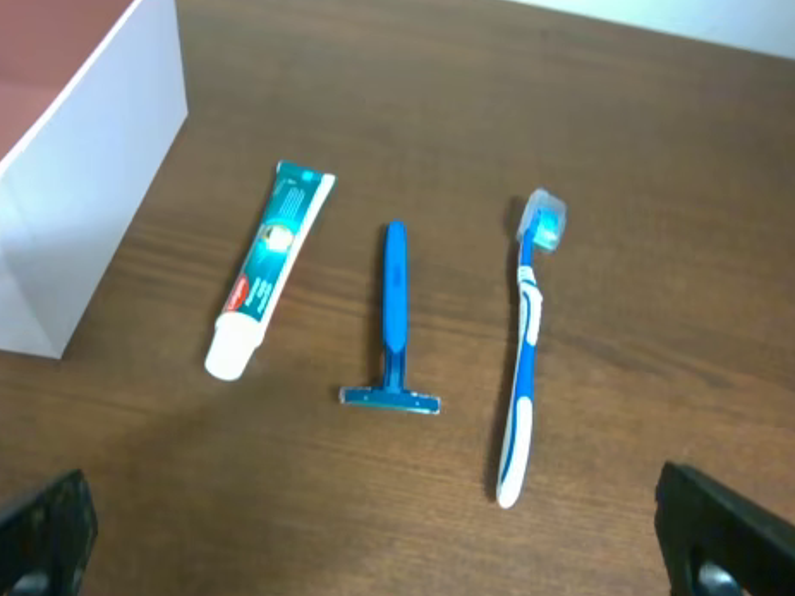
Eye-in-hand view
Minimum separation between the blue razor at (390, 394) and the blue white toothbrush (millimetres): 28 millimeters
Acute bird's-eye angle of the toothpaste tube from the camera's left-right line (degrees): 84 degrees
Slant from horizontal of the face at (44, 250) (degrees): 88 degrees
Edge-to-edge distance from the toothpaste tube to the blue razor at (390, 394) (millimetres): 39 millimeters
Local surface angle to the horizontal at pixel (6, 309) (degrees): 89 degrees
